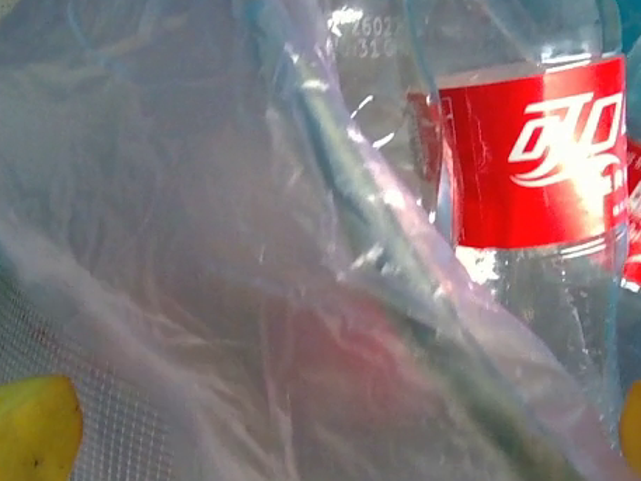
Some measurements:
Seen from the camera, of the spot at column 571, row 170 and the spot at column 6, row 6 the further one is the spot at column 6, row 6.
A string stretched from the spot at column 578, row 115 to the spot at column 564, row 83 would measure 9 mm.
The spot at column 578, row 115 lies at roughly 131 mm from the camera.
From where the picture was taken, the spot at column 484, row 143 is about 138 mm away.
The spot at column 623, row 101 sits 138 mm from the camera.
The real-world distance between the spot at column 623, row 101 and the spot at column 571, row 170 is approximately 25 mm.
